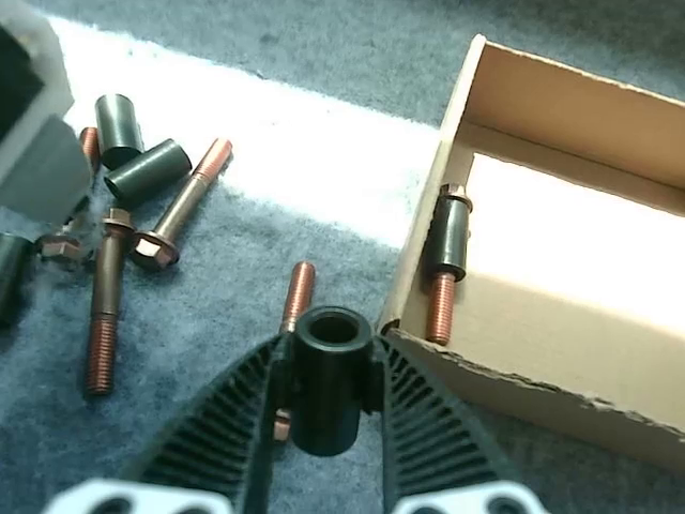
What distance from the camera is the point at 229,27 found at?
281 millimetres

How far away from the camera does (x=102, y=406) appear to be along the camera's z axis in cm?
17.4

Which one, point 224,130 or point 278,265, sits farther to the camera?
point 224,130

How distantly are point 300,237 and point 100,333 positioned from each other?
0.289ft

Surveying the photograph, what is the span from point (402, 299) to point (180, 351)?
9.3 centimetres

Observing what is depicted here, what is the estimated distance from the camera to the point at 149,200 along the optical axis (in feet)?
0.71

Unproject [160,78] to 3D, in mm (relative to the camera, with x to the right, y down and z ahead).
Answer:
(-102, -94, 255)

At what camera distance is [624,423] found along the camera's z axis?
15.5 centimetres

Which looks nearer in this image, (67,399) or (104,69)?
(67,399)

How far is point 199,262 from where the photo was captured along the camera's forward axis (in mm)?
207

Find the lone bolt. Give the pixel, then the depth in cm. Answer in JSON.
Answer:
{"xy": [299, 291], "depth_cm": 19.9}

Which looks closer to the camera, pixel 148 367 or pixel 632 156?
pixel 148 367

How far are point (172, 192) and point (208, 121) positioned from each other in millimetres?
46

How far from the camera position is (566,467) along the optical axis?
18.5 centimetres

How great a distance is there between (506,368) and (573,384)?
0.092ft

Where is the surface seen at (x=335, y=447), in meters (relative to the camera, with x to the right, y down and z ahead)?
(-0.005, 0.047, 0.121)

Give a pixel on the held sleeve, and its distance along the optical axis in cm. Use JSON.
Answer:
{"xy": [328, 396], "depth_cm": 11.3}

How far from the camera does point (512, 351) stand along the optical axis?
0.668 feet

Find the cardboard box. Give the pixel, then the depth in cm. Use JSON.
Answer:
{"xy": [535, 353], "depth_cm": 20.4}

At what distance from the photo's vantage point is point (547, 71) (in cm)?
22.7
